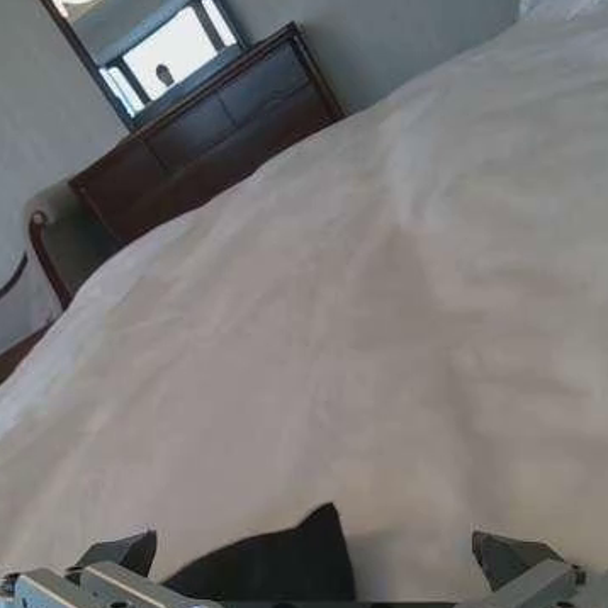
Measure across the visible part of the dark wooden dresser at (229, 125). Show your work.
True span ≈ 114.0 cm
Edge pixels: (94, 213), (318, 68)
Span in pixels = √((318 - 94)² + (213 - 68)²) = 267 px
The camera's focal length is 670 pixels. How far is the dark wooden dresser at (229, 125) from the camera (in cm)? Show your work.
Distance from the camera = focal length × true span / span in pixels = 670 × 114.0 / 267 = 286.1 cm
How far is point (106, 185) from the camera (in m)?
2.90
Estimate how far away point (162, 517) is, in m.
0.34
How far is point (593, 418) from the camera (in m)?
0.22
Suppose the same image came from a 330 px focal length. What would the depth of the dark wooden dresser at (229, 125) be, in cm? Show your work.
Distance from the camera = focal length × true span / span in pixels = 330 × 114.0 / 267 = 140.9 cm
